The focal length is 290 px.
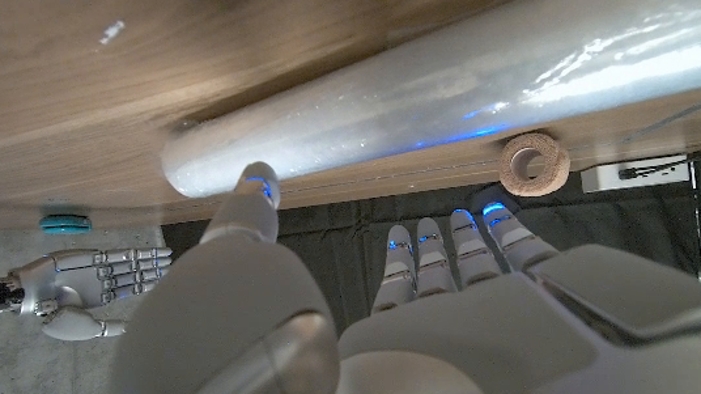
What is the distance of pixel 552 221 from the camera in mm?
714

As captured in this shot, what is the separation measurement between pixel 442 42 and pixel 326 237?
0.80 metres

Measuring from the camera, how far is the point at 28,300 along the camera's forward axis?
42.2 centimetres

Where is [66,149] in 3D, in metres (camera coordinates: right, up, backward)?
(-0.227, 0.034, -0.238)

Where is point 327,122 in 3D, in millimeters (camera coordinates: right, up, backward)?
(-11, 33, -146)

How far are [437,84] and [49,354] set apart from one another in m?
1.13

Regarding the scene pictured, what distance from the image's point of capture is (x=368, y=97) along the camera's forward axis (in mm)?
135

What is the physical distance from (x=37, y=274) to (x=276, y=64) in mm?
540

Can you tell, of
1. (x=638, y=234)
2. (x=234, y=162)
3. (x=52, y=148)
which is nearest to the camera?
(x=234, y=162)

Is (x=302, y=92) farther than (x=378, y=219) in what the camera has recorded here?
No

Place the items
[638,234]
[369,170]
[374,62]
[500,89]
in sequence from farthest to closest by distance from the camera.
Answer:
1. [638,234]
2. [369,170]
3. [374,62]
4. [500,89]

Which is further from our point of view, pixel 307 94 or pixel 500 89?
pixel 307 94

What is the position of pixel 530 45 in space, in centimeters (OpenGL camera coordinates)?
(6.3, 4.9, -10.5)

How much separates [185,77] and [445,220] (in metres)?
0.73

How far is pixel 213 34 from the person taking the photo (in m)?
0.13

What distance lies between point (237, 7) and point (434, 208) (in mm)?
741

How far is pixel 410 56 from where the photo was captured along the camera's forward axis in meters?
0.13

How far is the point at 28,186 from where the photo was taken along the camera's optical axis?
341mm

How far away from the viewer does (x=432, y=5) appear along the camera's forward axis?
121 millimetres

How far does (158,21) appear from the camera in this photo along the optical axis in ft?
0.39

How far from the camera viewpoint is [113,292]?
1.650 feet

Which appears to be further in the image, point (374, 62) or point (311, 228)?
point (311, 228)

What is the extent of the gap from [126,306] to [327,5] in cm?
119.4
